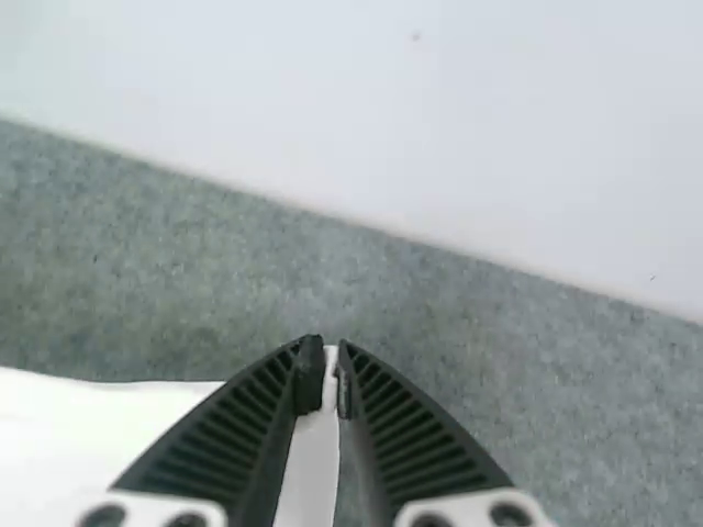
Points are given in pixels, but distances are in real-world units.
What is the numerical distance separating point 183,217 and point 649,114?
0.818ft

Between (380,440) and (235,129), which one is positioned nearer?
(380,440)

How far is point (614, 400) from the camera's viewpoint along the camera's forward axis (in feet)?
1.03

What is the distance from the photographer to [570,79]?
23.4 centimetres

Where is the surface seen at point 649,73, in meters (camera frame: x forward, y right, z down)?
(0.226, 0.131, -0.087)

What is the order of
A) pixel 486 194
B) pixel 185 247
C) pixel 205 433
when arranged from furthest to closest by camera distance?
1. pixel 486 194
2. pixel 185 247
3. pixel 205 433

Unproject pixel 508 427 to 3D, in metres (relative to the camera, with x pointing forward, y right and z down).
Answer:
(0.283, 0.083, 0.093)

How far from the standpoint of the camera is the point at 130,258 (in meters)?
0.26

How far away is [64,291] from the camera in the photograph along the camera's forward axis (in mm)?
242

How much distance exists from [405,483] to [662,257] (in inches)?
12.54

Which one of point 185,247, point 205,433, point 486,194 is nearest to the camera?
point 205,433

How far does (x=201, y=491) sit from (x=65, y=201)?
23.6 centimetres

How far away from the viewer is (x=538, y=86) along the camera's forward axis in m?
0.24

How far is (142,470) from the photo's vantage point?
8.1 centimetres

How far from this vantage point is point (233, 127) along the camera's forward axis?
0.28 m

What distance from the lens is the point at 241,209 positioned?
29.4cm

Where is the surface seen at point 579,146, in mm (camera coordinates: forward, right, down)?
(265, 116, -63)

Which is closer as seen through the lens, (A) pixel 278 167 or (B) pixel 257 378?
(B) pixel 257 378

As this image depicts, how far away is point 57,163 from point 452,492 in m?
0.28

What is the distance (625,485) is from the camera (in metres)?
0.29

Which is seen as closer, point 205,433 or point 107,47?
point 205,433

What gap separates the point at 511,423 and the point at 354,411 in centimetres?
20.7

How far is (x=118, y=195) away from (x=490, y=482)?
25.8 centimetres
